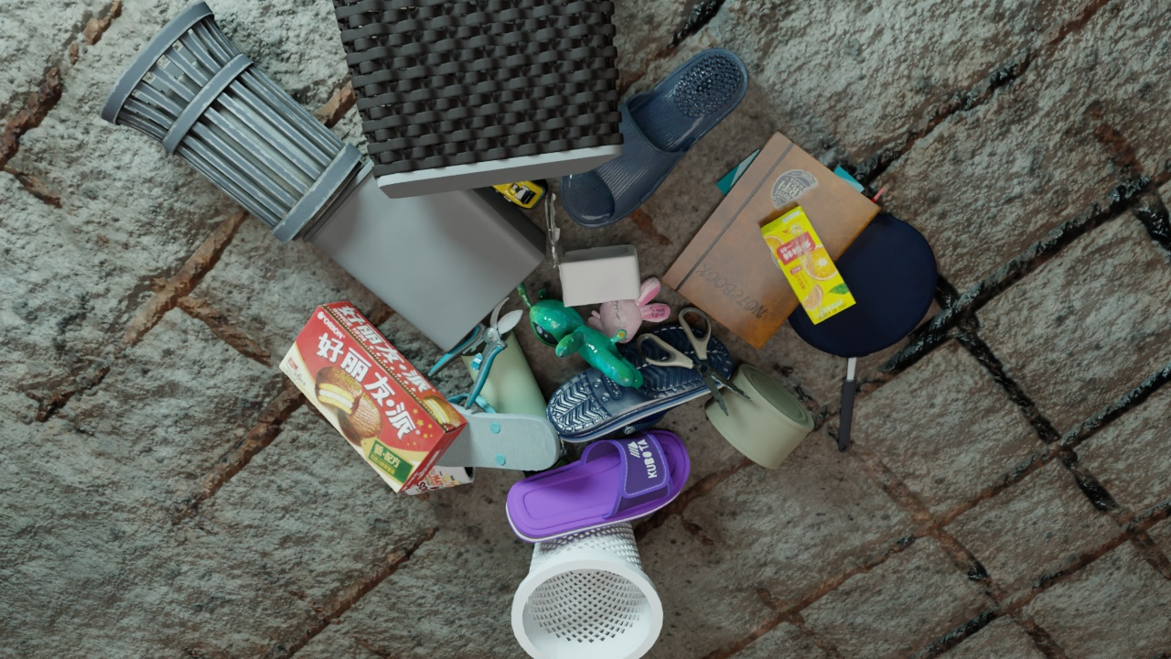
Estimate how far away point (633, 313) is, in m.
1.07
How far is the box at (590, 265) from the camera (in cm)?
102.3
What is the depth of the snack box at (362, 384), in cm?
107.3
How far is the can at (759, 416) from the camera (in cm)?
111.0
